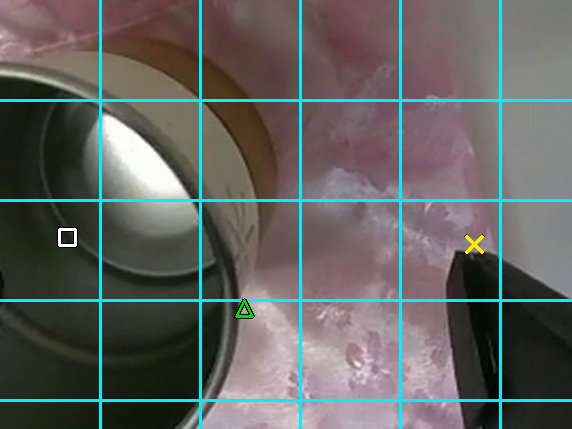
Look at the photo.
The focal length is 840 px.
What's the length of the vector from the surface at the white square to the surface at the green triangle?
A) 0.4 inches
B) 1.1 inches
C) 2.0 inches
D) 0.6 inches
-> C
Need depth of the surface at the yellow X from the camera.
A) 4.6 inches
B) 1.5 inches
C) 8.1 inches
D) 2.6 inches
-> C
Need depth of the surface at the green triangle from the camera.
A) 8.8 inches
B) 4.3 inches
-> A
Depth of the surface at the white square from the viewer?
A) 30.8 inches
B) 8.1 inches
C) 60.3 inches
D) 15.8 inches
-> B
